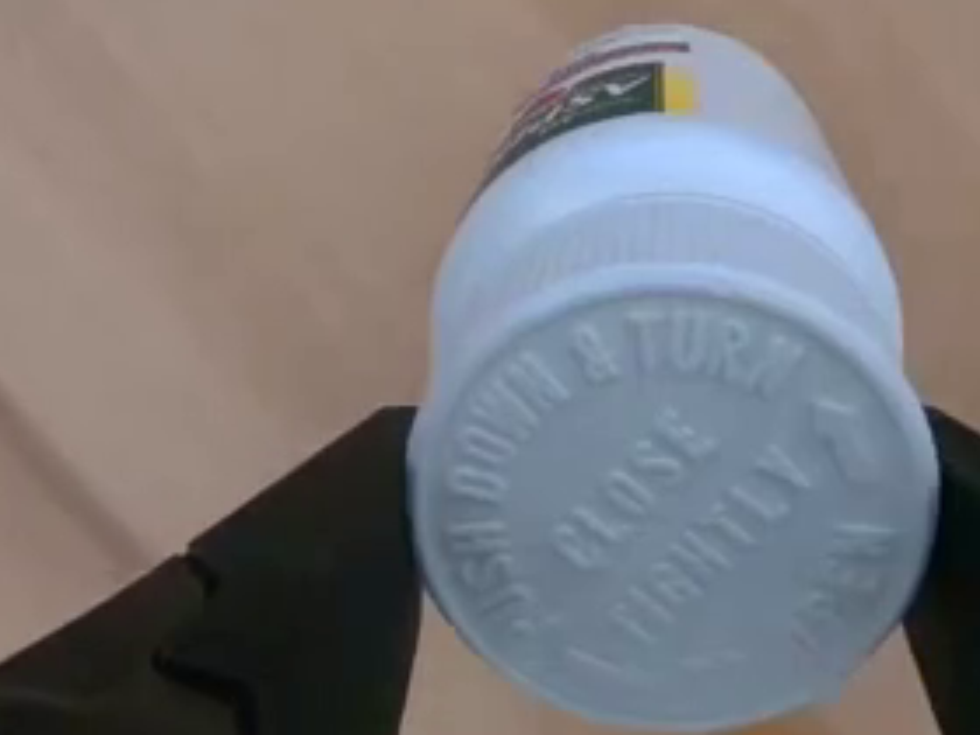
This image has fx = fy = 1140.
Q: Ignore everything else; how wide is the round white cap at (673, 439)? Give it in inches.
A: 1.6
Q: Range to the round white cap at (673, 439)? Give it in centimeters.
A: 8.5
